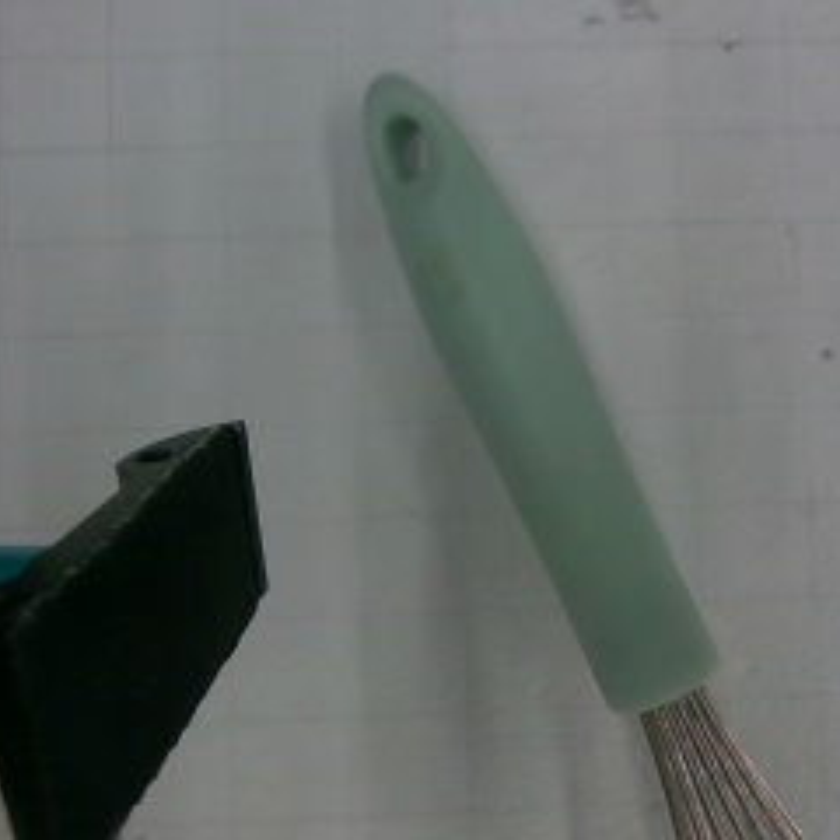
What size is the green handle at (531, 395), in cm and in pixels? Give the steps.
Real size ≈ 13.0 cm
Endpoints: (384, 78), (672, 697)
Size in the image = √((672 − 384)² + (697 − 78)²) = 683 px
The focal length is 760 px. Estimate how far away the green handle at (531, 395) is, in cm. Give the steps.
Depth = focal length × real size / size in the image = 760 × 13.0 / 683 = 14.5 cm
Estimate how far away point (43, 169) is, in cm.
15.9
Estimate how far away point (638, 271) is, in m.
0.16
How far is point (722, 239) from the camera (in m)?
0.16
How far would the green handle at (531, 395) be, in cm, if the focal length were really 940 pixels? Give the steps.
Depth = focal length × real size / size in the image = 940 × 13.0 / 683 = 17.9 cm
